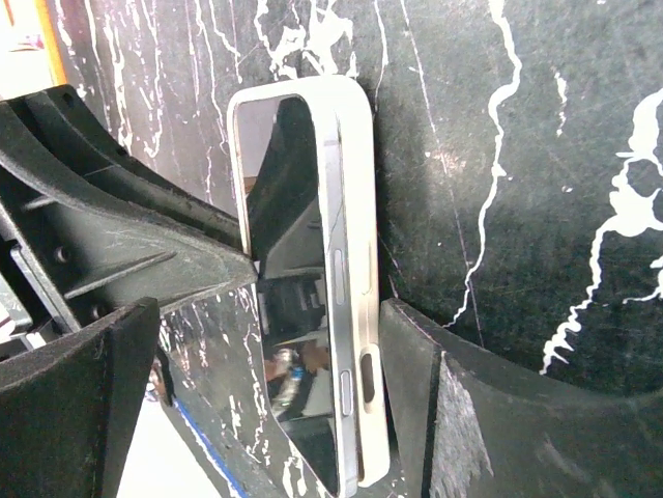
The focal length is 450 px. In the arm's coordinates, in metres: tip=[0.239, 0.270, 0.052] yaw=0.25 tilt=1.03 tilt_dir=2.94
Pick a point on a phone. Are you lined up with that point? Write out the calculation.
Phone: pixel (299, 130)
Spot straight below the gripper: (295, 295)
Error right in the picture ~ -0.001 m
Error up in the picture ~ 0.055 m
Picture right, in the arm's axes = (cos(yaw), sin(yaw)) = (cos(0.25), sin(0.25)) = (0.969, 0.247)
Picture up, in the arm's axes = (-sin(yaw), cos(yaw)) = (-0.247, 0.969)
Move = error right * picture right + error up * picture up = -0.001 * (0.969, 0.247) + 0.055 * (-0.247, 0.969) = (-0.015, 0.053) m
New position = tip + move = (0.239, 0.270) + (-0.015, 0.053) = (0.224, 0.323) m
Distance to move = sqrt((-0.015)**2 + 0.053**2) = 0.055 m
Lined up (within 0.02 m)? 0.055 >= 0.02, so no
